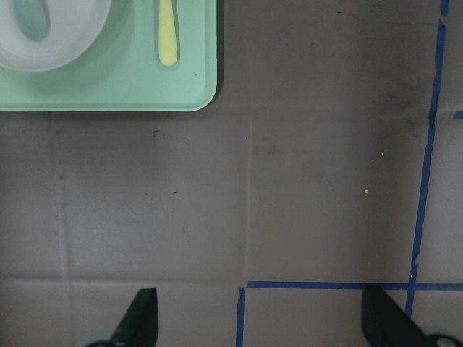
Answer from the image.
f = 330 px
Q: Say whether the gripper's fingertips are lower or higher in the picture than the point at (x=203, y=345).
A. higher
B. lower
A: A
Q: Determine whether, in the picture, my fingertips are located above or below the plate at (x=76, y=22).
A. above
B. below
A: B
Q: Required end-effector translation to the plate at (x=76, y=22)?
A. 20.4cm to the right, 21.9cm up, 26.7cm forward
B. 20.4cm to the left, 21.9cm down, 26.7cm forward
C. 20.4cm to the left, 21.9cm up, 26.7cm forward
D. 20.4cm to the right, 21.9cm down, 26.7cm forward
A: C
